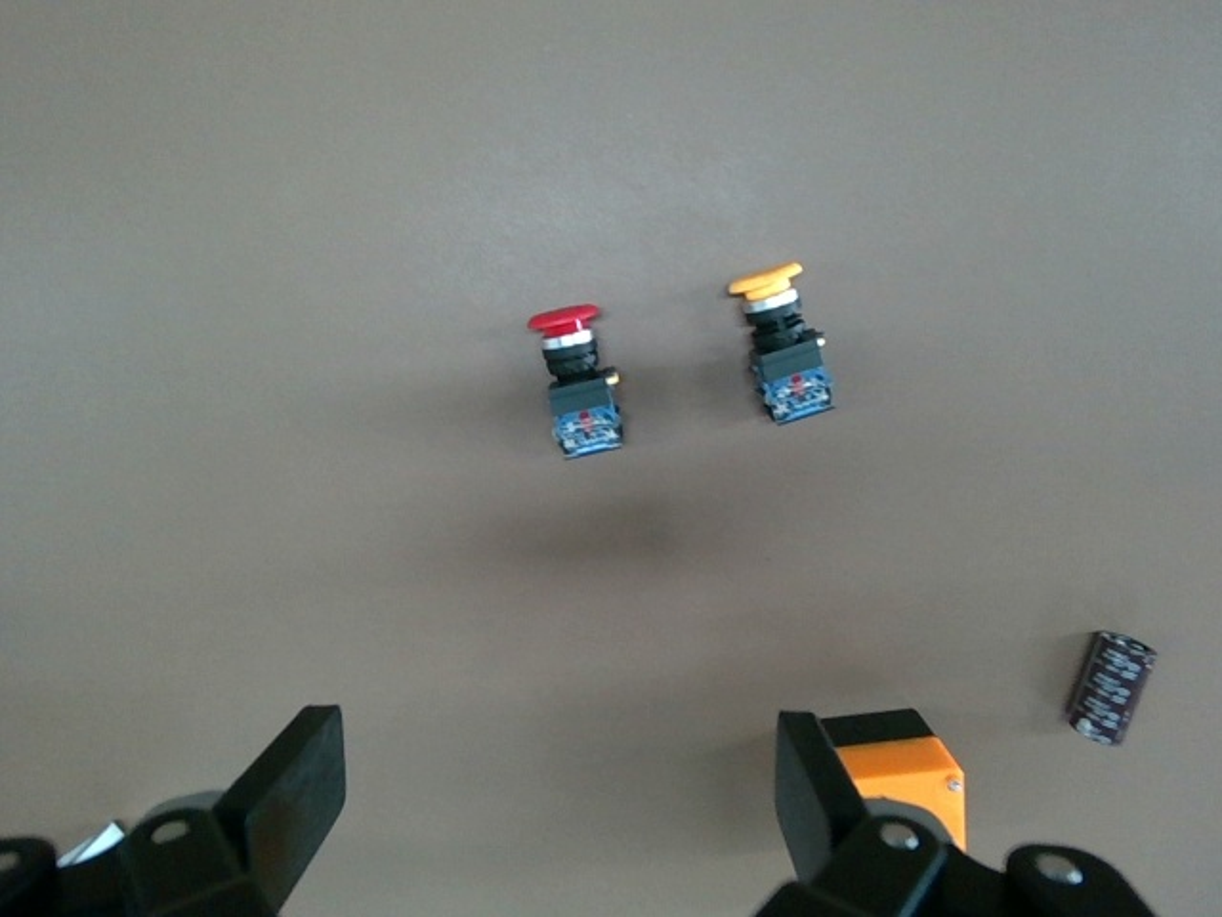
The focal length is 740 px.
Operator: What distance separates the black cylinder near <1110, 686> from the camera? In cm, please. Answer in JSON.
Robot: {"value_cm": 43.7}
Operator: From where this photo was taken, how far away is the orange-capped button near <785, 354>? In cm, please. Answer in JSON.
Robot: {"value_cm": 38.9}
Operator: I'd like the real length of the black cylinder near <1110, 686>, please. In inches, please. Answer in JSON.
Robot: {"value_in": 2.6}
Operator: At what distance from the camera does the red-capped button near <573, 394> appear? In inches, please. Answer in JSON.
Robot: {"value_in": 15.4}
